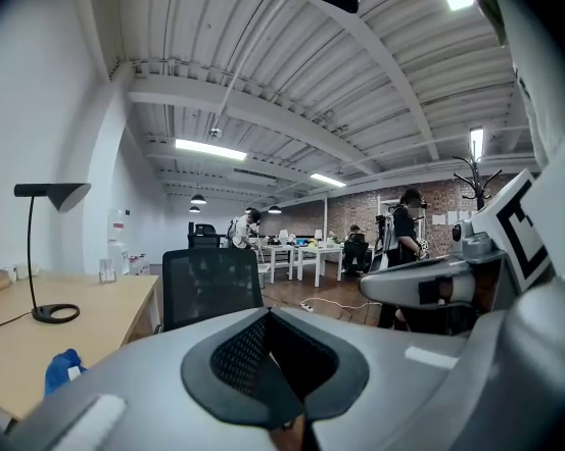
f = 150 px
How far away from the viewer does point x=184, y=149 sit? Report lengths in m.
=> 2.88 metres
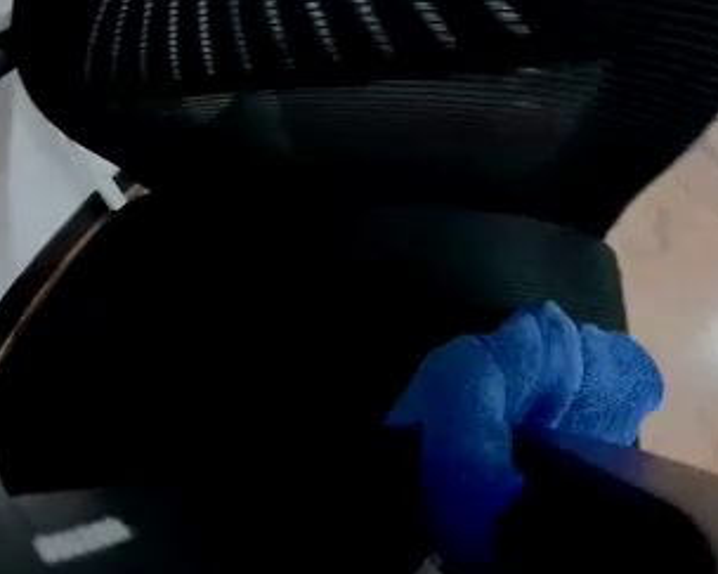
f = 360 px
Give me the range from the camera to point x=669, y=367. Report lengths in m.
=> 0.52 metres
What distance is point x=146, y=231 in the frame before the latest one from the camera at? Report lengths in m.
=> 3.01 metres
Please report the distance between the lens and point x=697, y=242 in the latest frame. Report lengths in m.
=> 0.64 metres
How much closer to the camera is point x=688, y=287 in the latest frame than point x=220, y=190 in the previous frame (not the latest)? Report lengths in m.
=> 4.43 metres
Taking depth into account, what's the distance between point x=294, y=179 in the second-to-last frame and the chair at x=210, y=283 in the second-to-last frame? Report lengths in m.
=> 4.48 metres
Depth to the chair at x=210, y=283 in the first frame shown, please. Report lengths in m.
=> 0.67 metres
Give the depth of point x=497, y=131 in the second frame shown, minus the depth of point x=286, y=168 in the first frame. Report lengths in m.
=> -4.36 metres
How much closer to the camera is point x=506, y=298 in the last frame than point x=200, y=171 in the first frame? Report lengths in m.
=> 3.91 metres
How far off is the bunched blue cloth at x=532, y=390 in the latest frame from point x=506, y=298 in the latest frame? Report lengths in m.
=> 0.10 metres
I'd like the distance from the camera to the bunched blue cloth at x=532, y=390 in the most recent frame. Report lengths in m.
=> 0.10 metres
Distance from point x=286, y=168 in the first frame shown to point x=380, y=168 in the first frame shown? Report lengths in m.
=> 2.73 metres
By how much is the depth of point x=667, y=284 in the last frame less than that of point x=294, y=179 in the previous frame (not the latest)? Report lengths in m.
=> 4.12 metres
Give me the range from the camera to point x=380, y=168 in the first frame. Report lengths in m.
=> 3.98 metres
